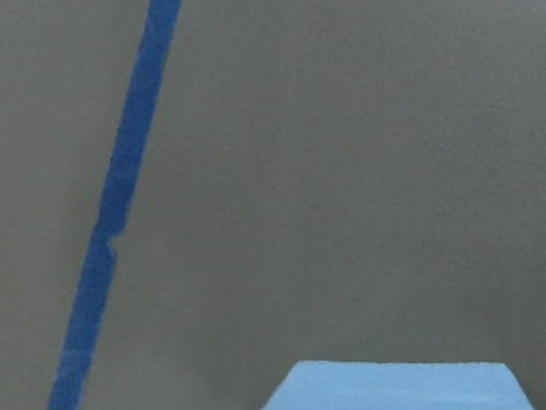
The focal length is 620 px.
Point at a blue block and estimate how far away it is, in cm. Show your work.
Pixel: (327, 402)
Opposite edges: (268, 402), (527, 402)
Size in pixels = 527 - 268 = 259 px
Physical size ≈ 6.1 cm
Distance = focal length * physical size / size in pixels = 620 * 6.1 / 259 = 14.6 cm
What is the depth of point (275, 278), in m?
0.181
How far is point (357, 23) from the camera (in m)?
0.190
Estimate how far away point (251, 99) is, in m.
0.189
